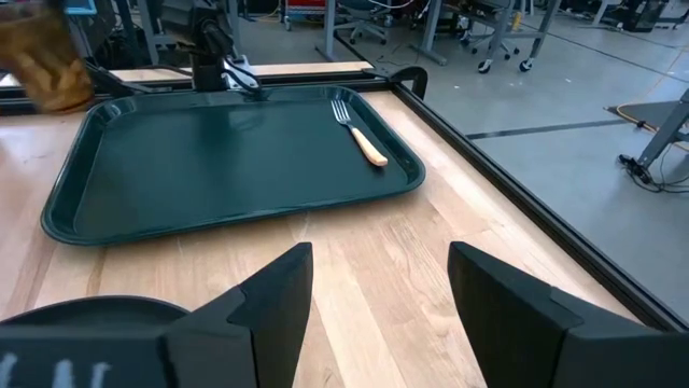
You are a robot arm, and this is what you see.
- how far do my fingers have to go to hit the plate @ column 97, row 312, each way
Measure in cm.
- To get to the plate @ column 97, row 312: 21.1 centimeters to the left, 12.9 centimeters down and 12.8 centimeters forward.
